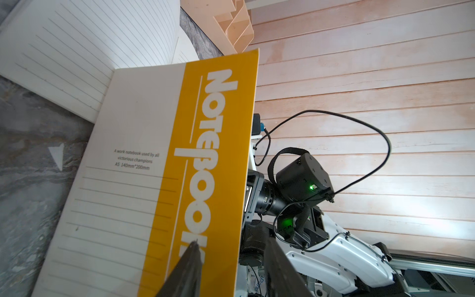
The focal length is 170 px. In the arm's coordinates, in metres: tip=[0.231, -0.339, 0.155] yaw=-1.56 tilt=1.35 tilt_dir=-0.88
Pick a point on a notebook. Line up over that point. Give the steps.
Notebook: pixel (159, 187)
Where the gripper would land: (163, 239)
Offset right in the picture: about -0.001 m
Offset up in the picture: about 0.031 m
Picture right, in the arm's axes = (cos(yaw), sin(yaw)) = (cos(-1.56), sin(-1.56)) = (0.011, -1.000)
Picture up, in the arm's axes = (-sin(yaw), cos(yaw)) = (1.000, 0.011)
Move = offset right * picture right + offset up * picture up = -0.001 * (0.011, -1.000) + 0.031 * (1.000, 0.011) = (0.031, 0.001) m
Target = tip + move = (0.231, -0.339) + (0.031, 0.001) = (0.262, -0.338) m
Length of the move = sqrt(0.031^2 + 0.001^2) = 0.031 m
Lined up before the move (within 0.02 m)? 0.031 >= 0.02, so no
